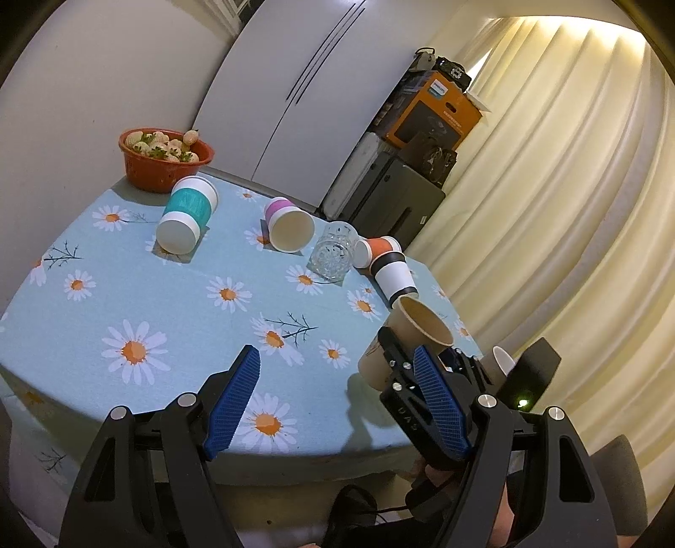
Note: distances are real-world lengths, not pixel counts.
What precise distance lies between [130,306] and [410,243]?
145.2 cm

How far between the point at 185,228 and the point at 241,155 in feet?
4.733

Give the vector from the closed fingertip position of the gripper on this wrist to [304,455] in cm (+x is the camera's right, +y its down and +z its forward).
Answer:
(-3.0, 11.8, 6.2)

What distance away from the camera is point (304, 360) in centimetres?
27.8

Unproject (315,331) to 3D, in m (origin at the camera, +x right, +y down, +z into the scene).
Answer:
(-0.029, 0.062, 0.321)

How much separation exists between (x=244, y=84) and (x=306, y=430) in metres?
1.653

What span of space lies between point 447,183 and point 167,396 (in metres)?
1.551

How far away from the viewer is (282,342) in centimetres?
28.0

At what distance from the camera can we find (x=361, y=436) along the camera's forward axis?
23.4cm

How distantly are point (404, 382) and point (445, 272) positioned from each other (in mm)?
1195

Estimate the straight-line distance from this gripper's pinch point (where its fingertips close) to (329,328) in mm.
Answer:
212

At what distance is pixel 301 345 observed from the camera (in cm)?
29.2

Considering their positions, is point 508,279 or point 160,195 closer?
point 160,195

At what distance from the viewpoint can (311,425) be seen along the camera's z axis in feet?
0.715

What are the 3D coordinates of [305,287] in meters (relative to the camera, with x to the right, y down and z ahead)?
(-0.048, 0.007, 0.381)

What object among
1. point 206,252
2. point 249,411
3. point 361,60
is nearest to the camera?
point 249,411

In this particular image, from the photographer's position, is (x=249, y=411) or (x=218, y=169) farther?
(x=218, y=169)

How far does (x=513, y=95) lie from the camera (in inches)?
38.11

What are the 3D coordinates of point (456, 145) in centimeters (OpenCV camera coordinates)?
(72.3, -84.1, 132.9)

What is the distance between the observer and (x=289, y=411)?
0.219 meters

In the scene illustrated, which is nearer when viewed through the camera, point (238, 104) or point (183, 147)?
point (183, 147)

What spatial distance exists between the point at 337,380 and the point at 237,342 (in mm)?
118

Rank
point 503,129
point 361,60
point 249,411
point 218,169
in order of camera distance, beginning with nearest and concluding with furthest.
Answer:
point 249,411 → point 503,129 → point 361,60 → point 218,169

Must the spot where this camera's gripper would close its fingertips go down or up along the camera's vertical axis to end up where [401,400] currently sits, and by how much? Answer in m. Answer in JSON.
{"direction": "down", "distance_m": 0.050}

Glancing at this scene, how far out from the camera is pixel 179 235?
0.853 feet

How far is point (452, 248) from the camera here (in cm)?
124.9

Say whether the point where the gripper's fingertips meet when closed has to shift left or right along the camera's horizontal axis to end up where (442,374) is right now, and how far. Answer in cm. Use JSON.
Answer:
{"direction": "right", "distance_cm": 4.1}
